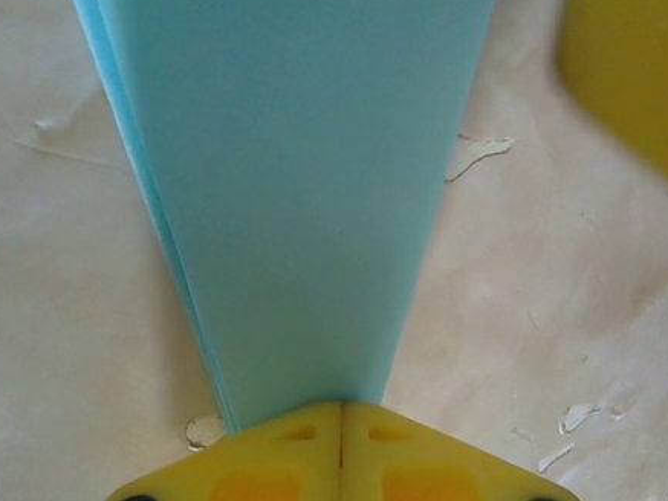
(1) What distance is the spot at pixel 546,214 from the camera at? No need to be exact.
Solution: ~0.10 m
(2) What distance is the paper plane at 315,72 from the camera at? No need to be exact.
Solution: ~0.07 m
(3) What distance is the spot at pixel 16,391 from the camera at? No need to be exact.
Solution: ~0.07 m
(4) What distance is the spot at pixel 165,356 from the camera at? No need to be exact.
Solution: ~0.08 m
